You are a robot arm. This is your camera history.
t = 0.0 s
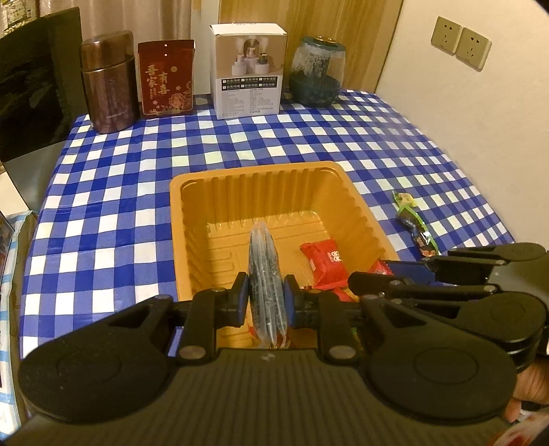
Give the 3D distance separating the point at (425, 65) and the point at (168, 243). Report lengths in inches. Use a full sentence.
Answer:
Between the point at (425, 65) and the point at (168, 243), the distance is 28.9 inches.
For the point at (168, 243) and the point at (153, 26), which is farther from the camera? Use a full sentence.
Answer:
From the camera's viewpoint, the farther of the point at (168, 243) and the point at (153, 26) is the point at (153, 26).
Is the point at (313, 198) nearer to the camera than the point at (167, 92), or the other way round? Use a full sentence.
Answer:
Between the point at (167, 92) and the point at (313, 198), the one that comes first in depth is the point at (313, 198).
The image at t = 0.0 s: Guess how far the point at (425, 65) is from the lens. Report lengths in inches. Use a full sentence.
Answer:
The point at (425, 65) has a depth from the camera of 19.9 inches.
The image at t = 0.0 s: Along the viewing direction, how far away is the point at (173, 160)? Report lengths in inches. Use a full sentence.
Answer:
The depth at the point at (173, 160) is 15.5 inches.
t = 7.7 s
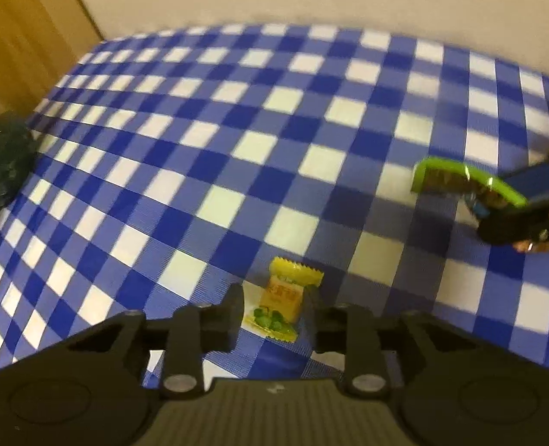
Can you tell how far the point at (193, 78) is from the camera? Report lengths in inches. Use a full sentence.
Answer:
The distance from the camera to the point at (193, 78) comes out to 12.0 inches.
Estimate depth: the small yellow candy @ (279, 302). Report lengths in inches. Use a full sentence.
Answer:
Looking through the camera, the small yellow candy @ (279, 302) is about 6.1 inches away.
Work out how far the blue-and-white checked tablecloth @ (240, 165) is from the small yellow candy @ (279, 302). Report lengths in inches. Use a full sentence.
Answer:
The vector from the blue-and-white checked tablecloth @ (240, 165) to the small yellow candy @ (279, 302) has a length of 4.7 inches.
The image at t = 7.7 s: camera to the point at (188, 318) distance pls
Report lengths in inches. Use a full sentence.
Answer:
The point at (188, 318) appears at a camera distance of 3.6 inches.
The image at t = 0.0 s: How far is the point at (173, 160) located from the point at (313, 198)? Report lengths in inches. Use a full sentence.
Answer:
The distance of the point at (173, 160) from the point at (313, 198) is about 9.1 inches.
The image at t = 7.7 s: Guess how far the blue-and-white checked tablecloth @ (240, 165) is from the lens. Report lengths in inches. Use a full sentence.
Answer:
Judging by eye, the blue-and-white checked tablecloth @ (240, 165) is 9.3 inches from the camera.
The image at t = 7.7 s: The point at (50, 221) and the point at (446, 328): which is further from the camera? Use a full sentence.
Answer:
Out of the point at (50, 221) and the point at (446, 328), the one further from the camera is the point at (50, 221).
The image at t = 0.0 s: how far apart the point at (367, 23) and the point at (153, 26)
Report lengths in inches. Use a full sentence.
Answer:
The vector from the point at (367, 23) to the point at (153, 26) has a length of 41.2 inches.
